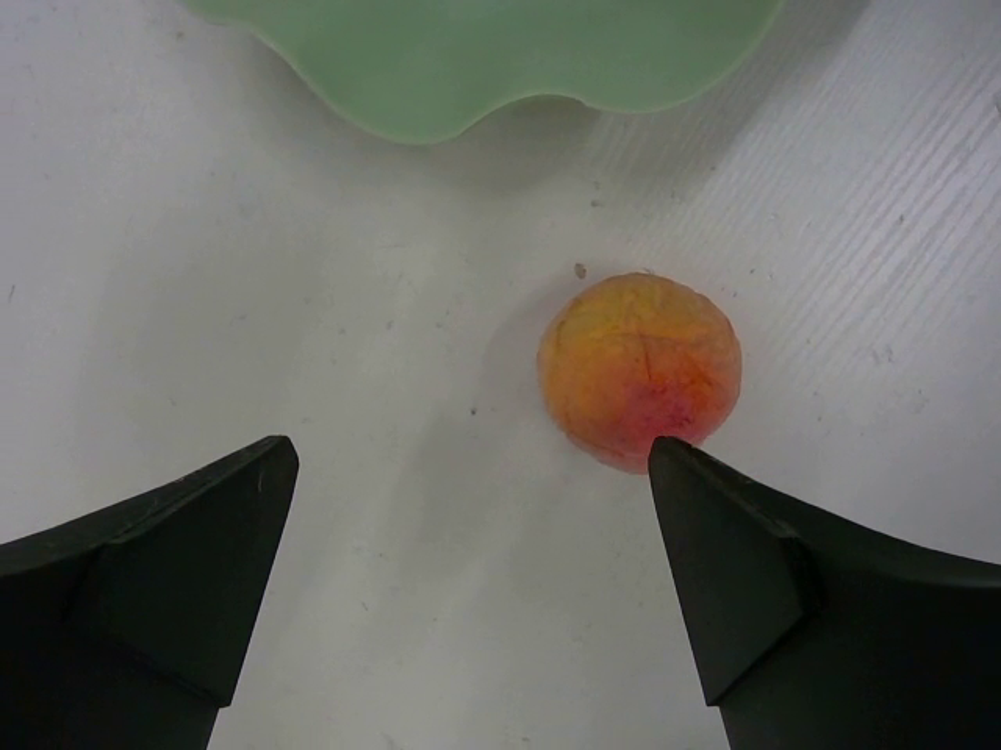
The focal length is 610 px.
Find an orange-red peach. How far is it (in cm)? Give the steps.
Pixel: (642, 355)
Opposite edges: (570, 438), (708, 300)
Size in the image = √((708 − 570)² + (438 − 300)²) = 195 px
Actual size ≈ 6.0 cm
Depth = focal length × actual size ÷ size in the image = 610 × 6.0 ÷ 195 = 18.8 cm
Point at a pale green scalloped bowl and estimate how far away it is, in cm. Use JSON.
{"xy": [412, 69], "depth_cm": 17.3}
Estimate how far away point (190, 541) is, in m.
0.102
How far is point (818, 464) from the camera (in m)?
0.231
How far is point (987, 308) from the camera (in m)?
0.209
